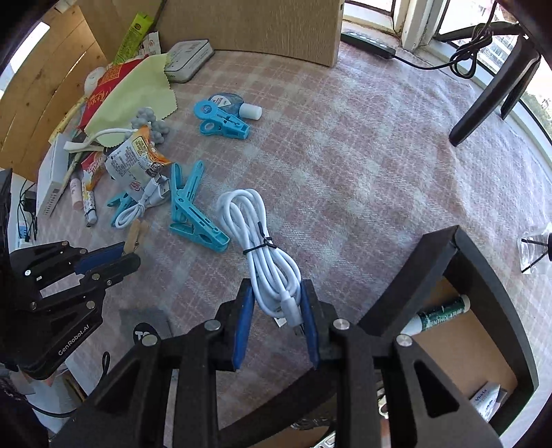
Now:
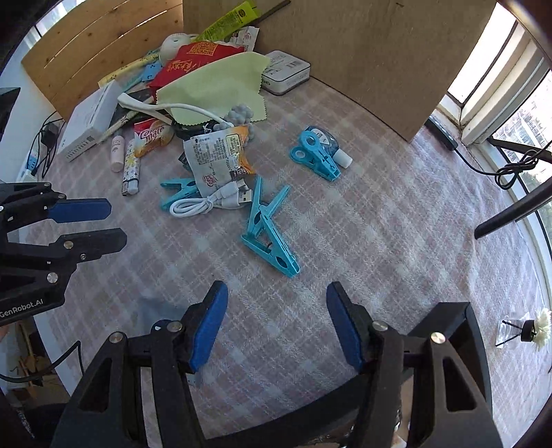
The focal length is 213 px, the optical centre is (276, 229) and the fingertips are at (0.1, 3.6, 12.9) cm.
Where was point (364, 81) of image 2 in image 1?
[261, 30]
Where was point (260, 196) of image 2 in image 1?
[178, 182]
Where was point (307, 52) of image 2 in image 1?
[203, 30]
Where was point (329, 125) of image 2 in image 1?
[237, 86]
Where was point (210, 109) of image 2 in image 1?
[126, 124]
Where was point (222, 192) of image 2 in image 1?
[146, 192]
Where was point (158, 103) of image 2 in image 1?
[88, 138]
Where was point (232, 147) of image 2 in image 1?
[139, 149]
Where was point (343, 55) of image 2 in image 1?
[231, 15]
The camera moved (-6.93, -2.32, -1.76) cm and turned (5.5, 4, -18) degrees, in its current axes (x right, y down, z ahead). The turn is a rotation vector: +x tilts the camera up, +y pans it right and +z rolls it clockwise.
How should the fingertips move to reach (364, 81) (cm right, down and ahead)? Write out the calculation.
In image 1: (261, 30)
Lens distortion: too large to triangulate
Estimated depth ≈ 18.2 cm
Right of the camera ≈ 9.9 cm
Down from the camera ≈ -16.8 cm
From the fingertips = (right, down, depth) - fingertips = (9.9, -16.8, 18.2) - (0.1, 3.6, 12.9) = (9.8, -20.4, 5.3) cm
Is that point where the fingertips would close? no
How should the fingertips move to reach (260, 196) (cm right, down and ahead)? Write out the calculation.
In image 1: (178, 182)
Lens distortion: too large to triangulate
Estimated depth ≈ 18.2 cm
Right of the camera = (x - centre x) × depth / focal length = (260 - 276) × 18.2 / 213 = -1.4 cm
Down from the camera = (y - centre y) × depth / focal length = (196 - 229) × 18.2 / 213 = -2.8 cm
From the fingertips = (right, down, depth) - fingertips = (-1.4, -2.8, 18.2) - (0.1, 3.6, 12.9) = (-1.5, -6.4, 5.3) cm
Is that point where the fingertips would close? no
